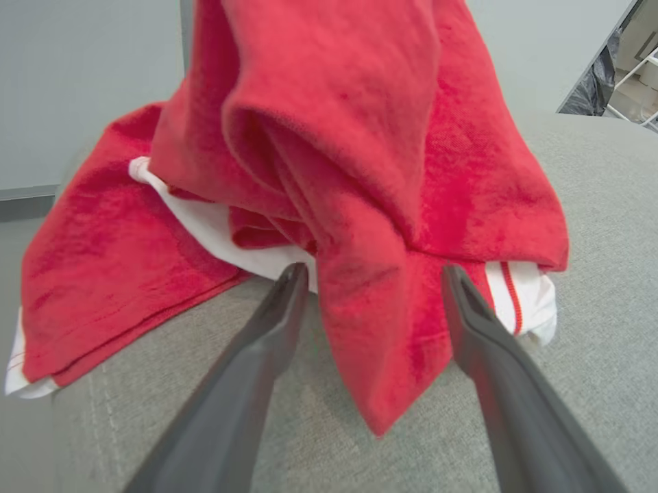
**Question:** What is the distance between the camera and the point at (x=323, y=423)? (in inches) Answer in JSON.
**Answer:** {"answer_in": 5.5}

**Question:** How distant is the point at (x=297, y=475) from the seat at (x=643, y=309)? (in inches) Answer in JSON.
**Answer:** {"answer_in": 10.2}

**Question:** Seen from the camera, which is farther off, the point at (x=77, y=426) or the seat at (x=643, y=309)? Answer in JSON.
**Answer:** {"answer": "seat at (x=643, y=309)"}

